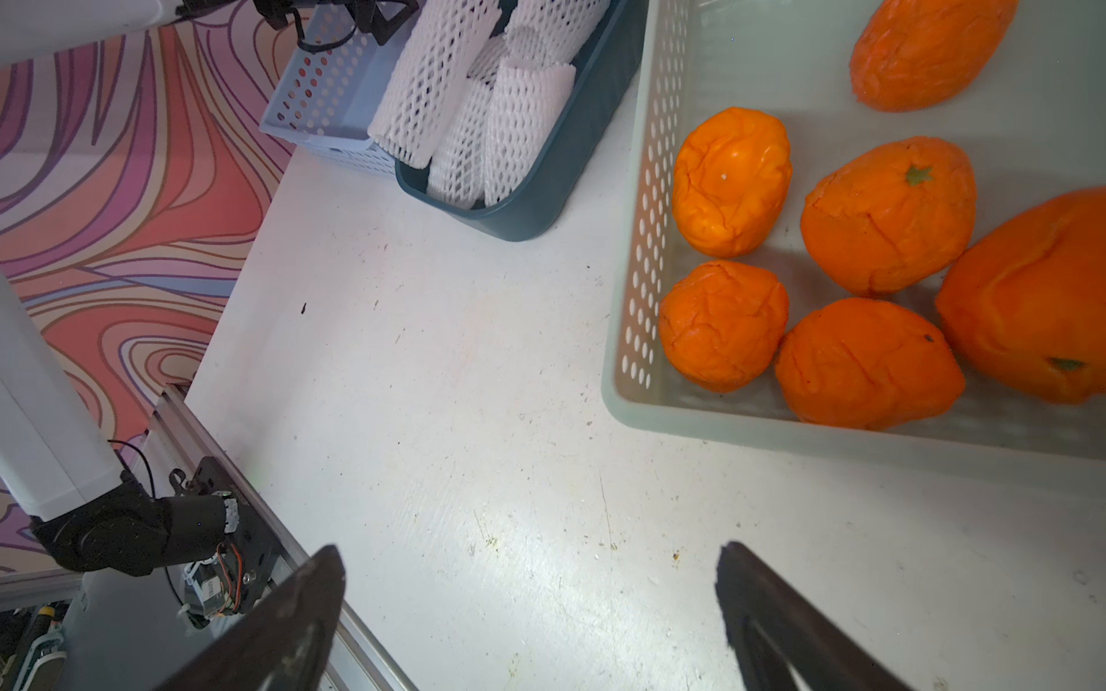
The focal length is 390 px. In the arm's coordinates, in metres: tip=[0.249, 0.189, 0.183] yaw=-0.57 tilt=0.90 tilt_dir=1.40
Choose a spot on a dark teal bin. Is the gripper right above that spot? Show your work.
Dark teal bin: pixel (540, 202)
Going straight down, the gripper lands at: (657, 522)
Gap right in the picture ≈ -0.059 m
Gap up in the picture ≈ 0.213 m
Picture right, in the arm's axes = (cos(yaw), sin(yaw)) = (cos(-0.57), sin(-0.57)) = (0.842, -0.540)
Picture up, in the arm's axes = (-sin(yaw), cos(yaw)) = (0.540, 0.842)
Move = gap right × picture right + gap up × picture up = -0.059 × (0.842, -0.540) + 0.213 × (0.540, 0.842) = (0.065, 0.211) m
New position = tip + move = (0.249, 0.189) + (0.065, 0.211) = (0.314, 0.400) m
Distance to move = √(0.065² + 0.211²) = 0.221 m
Lined up (within 0.02 m)? 0.221 ≥ 0.02, so no
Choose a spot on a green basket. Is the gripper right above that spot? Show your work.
Green basket: pixel (635, 240)
Going straight down, the gripper lands at: (657, 522)
Gap right in the picture ≈ 0.016 m (measured parallel to the ground, though from here the point appears left of the landing spot)
Gap up in the picture ≈ 0.137 m
Picture right, in the arm's axes = (cos(yaw), sin(yaw)) = (cos(-0.57), sin(-0.57)) = (0.842, -0.540)
Picture up, in the arm's axes = (-sin(yaw), cos(yaw)) = (0.540, 0.842)
Move = gap right × picture right + gap up × picture up = 0.016 × (0.842, -0.540) + 0.137 × (0.540, 0.842) = (0.087, 0.107) m
New position = tip + move = (0.249, 0.189) + (0.087, 0.107) = (0.336, 0.296) m
Distance to move = √(0.087² + 0.107²) = 0.138 m
Lined up (within 0.02 m)? 0.138 ≥ 0.02, so no
